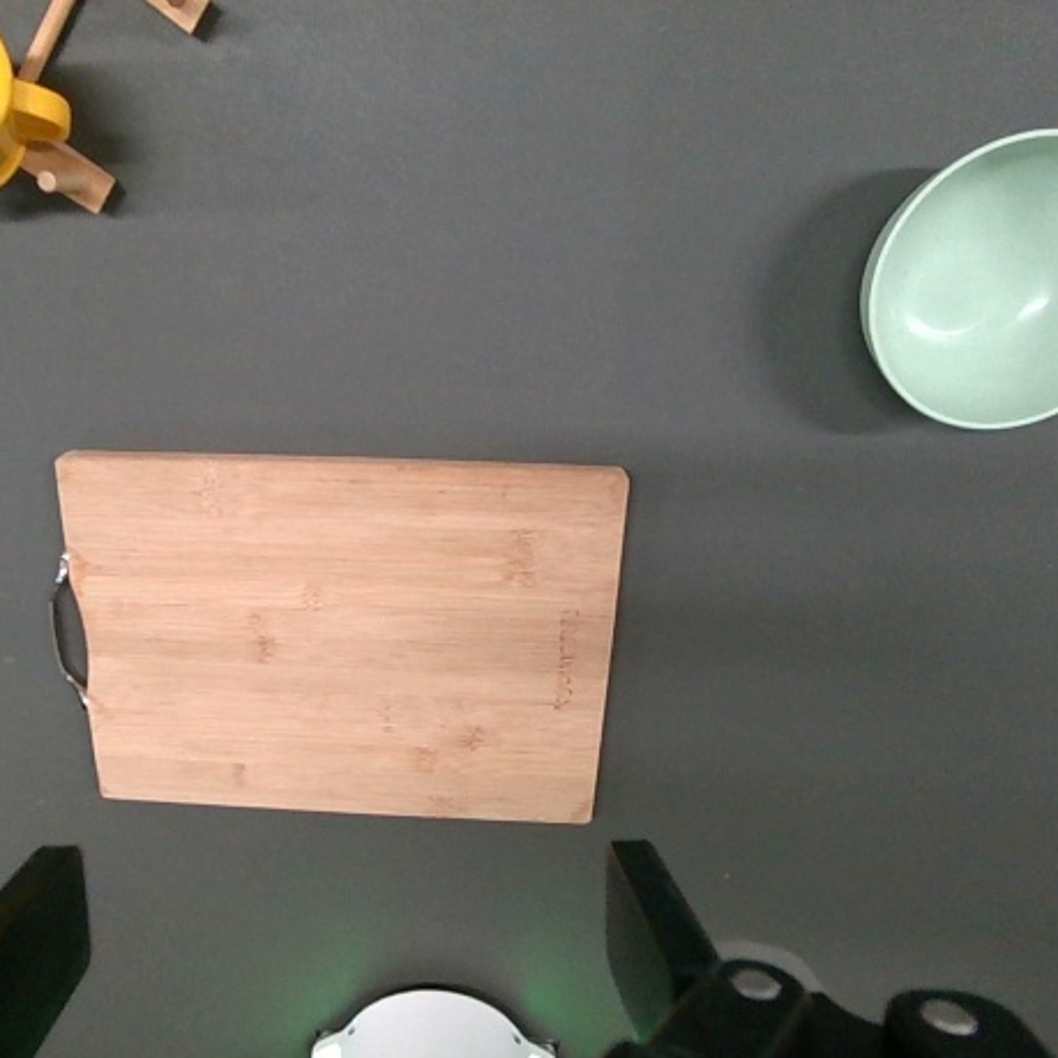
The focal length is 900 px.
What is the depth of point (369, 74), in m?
0.449
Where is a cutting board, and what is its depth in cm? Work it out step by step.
Location: (342, 635)
Edge pixels: (83, 629), (613, 646)
Span in pixels = √((613 − 83)² + (646 − 629)²) = 530 px
Real span ≈ 32.8 cm
Depth = focal length × real span ÷ span in pixels = 900 × 32.8 ÷ 530 = 55.7 cm
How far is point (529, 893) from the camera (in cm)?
62.0
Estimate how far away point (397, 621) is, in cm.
54.2
